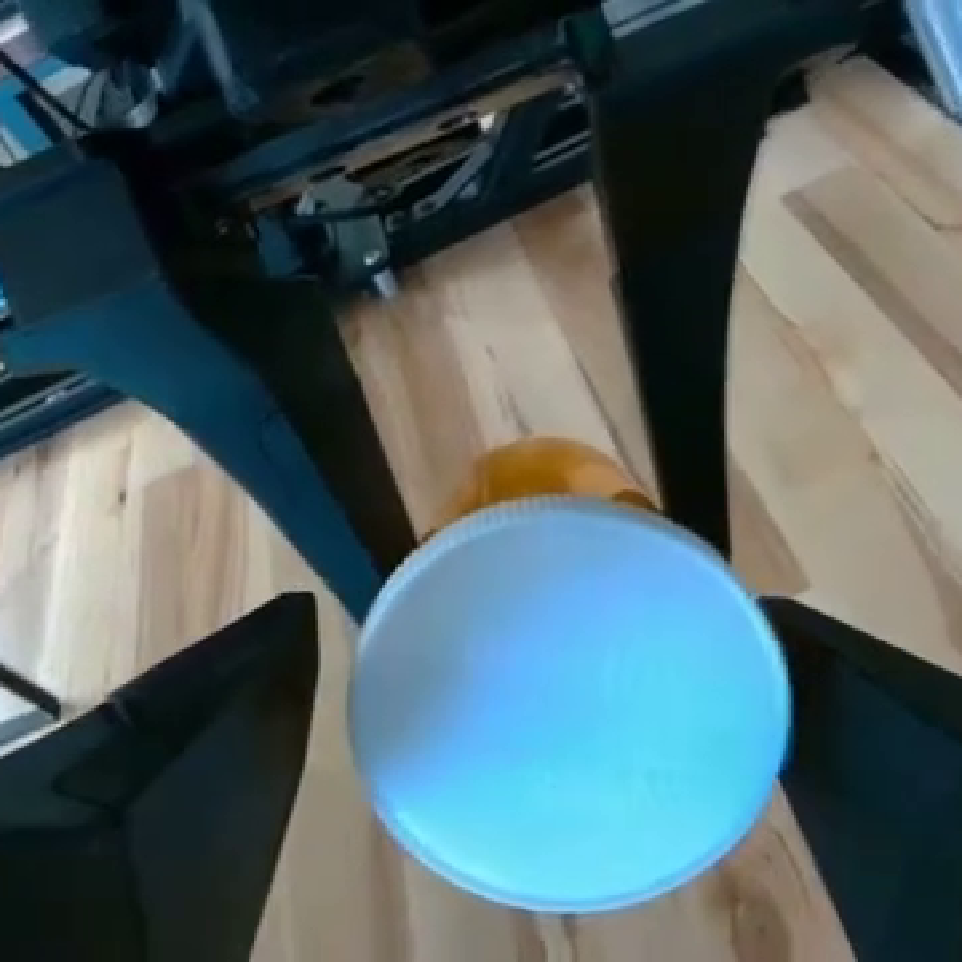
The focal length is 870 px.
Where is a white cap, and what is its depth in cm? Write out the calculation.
Location: (567, 701)
Opposite edges: (416, 860), (707, 543)
Span in the image = √((707 - 416)² + (860 - 543)²) = 430 px
Physical span ≈ 4.4 cm
Depth = focal length · physical span / span in the image = 870 · 4.4 / 430 = 8.9 cm
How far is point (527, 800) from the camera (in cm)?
8.8
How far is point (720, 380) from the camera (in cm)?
12.0
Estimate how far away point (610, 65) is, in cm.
9.8
